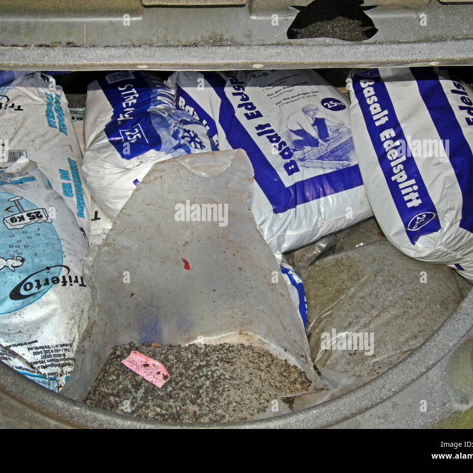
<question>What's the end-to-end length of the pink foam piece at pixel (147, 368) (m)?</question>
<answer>Roughly 0.08 meters at its longest.</answer>
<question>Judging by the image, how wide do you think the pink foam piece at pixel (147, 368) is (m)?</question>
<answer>Probably around 0.04 meters.</answer>
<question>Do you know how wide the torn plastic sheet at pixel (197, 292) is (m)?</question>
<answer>0.46 meters, roughly.</answer>
